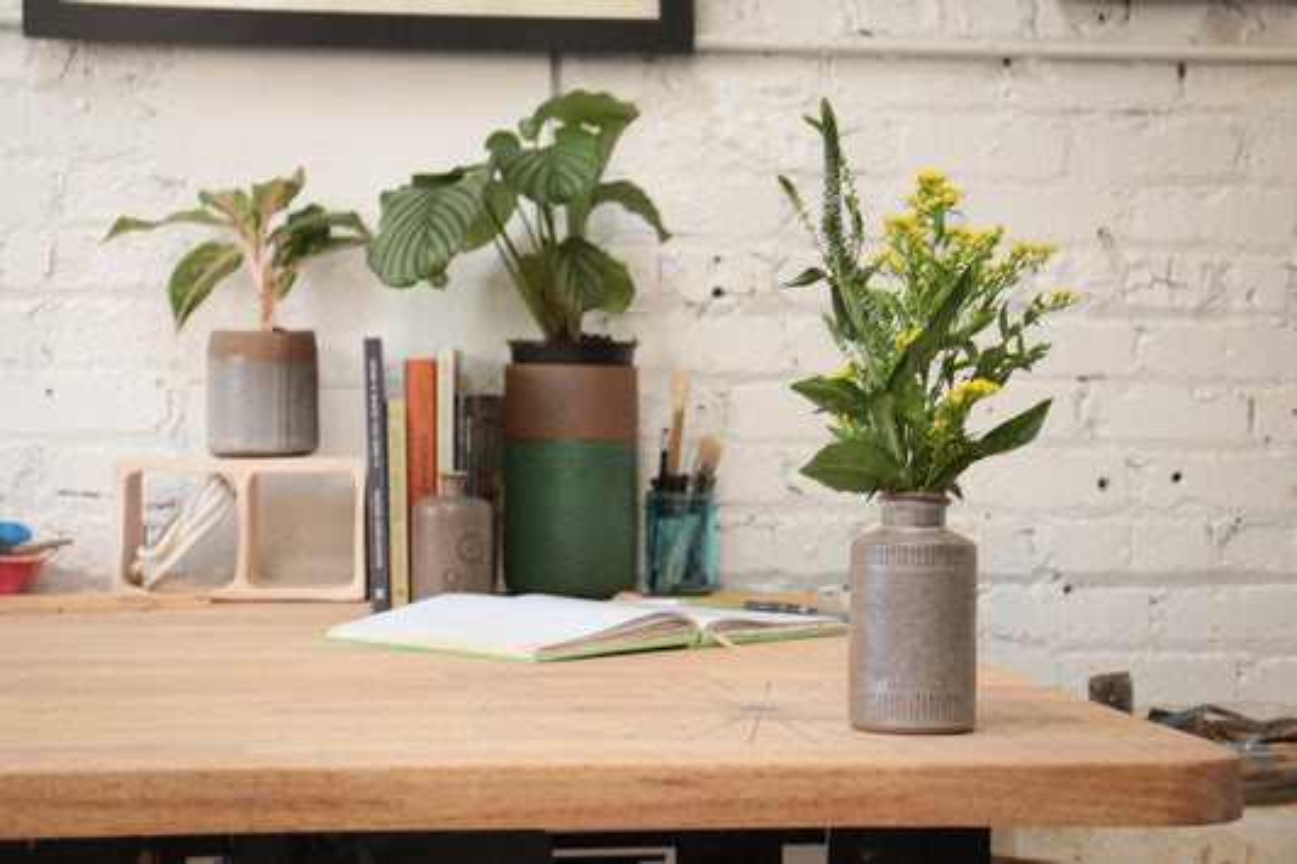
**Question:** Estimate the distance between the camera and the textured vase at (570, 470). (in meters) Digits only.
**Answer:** 1.80

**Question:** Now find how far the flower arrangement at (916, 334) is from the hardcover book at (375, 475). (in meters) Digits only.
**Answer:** 0.73

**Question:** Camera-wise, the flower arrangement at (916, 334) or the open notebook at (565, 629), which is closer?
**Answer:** flower arrangement

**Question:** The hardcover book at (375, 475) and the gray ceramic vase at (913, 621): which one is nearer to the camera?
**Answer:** gray ceramic vase

